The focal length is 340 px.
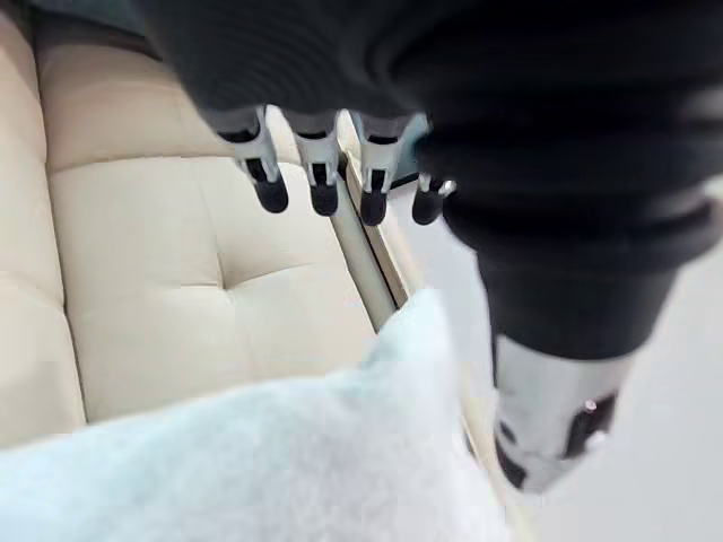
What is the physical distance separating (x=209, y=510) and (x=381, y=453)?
43mm

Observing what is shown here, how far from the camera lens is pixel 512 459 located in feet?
0.313

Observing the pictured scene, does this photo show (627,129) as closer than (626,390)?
Yes

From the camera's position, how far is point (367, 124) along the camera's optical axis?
0.432 feet

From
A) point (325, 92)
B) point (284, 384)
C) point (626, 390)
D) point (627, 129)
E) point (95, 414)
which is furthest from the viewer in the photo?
point (626, 390)

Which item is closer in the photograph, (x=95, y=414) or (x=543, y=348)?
(x=543, y=348)

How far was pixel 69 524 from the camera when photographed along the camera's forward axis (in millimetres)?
77

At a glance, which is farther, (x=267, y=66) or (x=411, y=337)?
(x=411, y=337)

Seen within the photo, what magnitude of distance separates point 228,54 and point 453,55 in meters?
0.040

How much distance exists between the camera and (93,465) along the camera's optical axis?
0.085 meters

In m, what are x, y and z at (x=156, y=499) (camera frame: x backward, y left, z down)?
(-0.082, 0.051, 0.052)

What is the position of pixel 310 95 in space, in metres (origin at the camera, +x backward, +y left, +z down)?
(-0.070, 0.013, -0.038)

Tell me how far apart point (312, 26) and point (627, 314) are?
7.1cm

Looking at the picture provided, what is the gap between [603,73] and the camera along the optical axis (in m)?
0.044

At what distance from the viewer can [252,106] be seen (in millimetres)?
77

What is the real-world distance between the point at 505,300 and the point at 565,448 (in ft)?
0.152

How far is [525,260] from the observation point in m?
0.060

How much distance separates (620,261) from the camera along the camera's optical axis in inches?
2.10

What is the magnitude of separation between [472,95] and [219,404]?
3.89 inches

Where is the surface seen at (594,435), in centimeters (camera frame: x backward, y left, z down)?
(-8.2, -5.4, 3.7)

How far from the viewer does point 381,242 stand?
575mm

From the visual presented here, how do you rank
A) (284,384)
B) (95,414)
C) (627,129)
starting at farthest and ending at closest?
(95,414) → (284,384) → (627,129)
